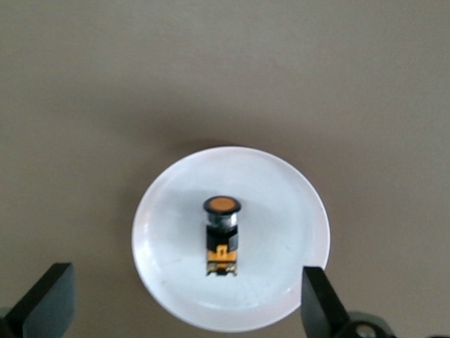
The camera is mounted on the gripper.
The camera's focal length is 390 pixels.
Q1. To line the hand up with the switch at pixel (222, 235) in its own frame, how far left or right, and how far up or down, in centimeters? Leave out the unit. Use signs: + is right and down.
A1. [1.8, 5.2]

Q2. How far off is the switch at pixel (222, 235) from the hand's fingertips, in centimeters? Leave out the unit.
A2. 18.8

